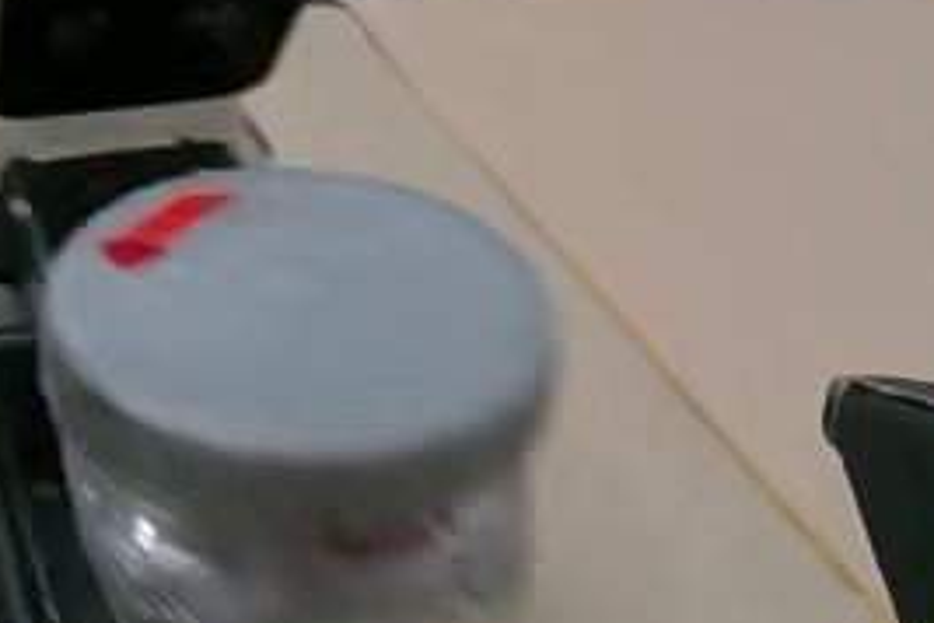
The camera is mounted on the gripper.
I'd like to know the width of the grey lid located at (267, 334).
The grey lid located at (267, 334) measures 4.4 cm across.
